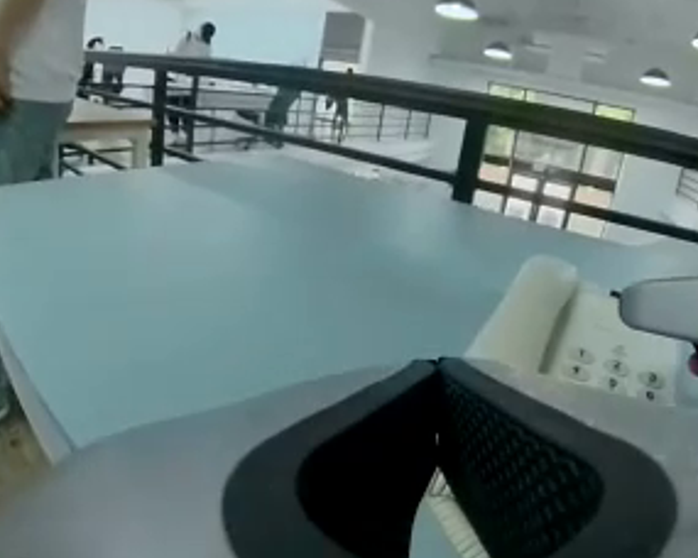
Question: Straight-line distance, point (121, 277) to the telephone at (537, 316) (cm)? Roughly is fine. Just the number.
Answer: 42

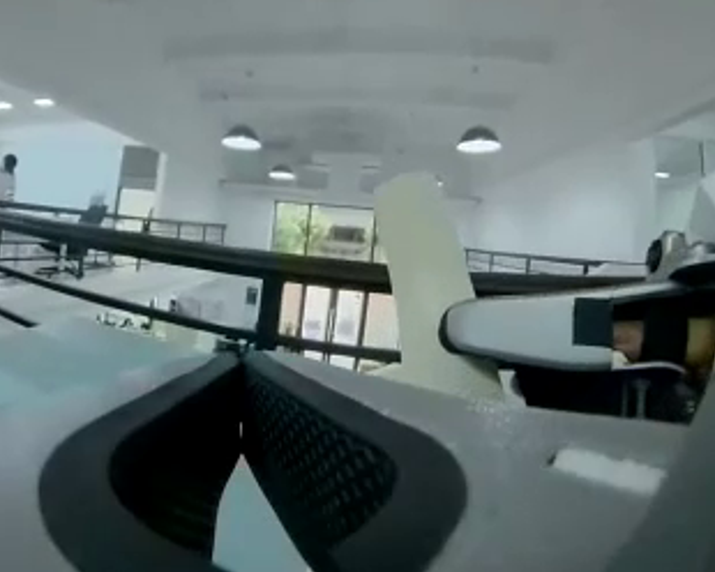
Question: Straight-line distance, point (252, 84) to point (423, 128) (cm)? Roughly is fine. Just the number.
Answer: 277

